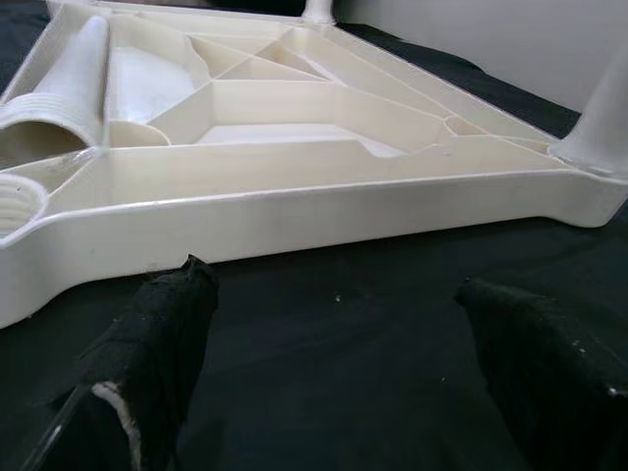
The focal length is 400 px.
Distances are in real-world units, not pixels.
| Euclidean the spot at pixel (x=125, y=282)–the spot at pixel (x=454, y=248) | 169 millimetres |
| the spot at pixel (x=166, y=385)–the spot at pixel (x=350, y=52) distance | 455 millimetres |
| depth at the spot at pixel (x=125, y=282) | 168 millimetres |
